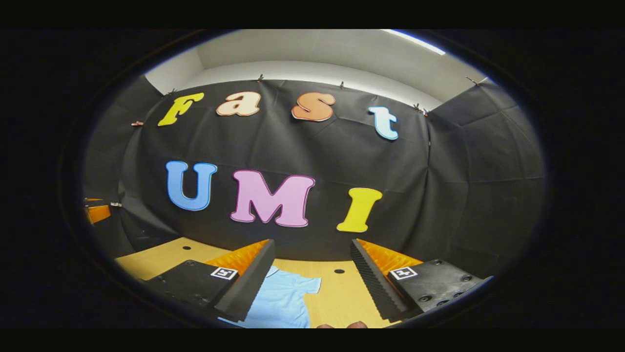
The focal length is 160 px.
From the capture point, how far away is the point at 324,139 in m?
0.669

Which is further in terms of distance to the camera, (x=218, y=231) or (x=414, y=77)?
(x=414, y=77)

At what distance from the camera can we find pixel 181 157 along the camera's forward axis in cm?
56.6

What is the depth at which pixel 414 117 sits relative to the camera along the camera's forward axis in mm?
781

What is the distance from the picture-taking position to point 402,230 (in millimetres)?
761

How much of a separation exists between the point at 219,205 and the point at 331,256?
2.150 ft

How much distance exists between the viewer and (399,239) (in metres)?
0.766

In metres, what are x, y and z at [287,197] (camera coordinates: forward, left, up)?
(0.681, 0.116, -0.087)

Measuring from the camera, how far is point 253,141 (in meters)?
0.654

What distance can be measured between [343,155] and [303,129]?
222mm

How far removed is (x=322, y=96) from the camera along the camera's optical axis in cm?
67.8

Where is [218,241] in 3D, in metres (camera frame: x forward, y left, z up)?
(0.663, 0.511, -0.375)

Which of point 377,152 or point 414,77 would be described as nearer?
point 377,152

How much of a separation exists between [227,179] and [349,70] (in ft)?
5.544

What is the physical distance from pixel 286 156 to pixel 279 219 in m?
0.327

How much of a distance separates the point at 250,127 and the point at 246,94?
23.2 centimetres

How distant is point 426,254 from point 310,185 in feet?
2.914

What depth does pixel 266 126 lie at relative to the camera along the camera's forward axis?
0.646 metres

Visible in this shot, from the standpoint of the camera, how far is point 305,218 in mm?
702

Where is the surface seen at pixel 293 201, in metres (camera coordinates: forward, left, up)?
(0.685, 0.088, -0.107)
